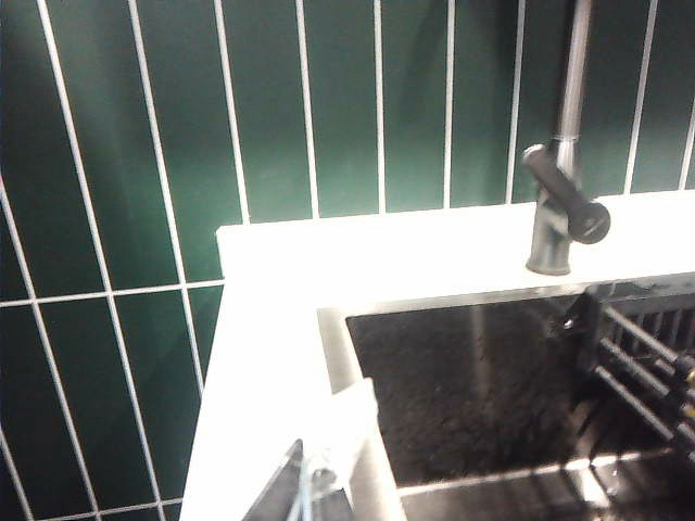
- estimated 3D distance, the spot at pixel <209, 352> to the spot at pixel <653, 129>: 58.7cm
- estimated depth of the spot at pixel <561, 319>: 47.5cm
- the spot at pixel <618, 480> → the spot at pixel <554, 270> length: 22.8cm
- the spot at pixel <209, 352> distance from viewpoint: 58.6cm
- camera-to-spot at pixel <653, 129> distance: 58.4cm
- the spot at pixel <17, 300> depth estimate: 52.6cm
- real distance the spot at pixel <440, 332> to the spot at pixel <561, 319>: 12.0cm
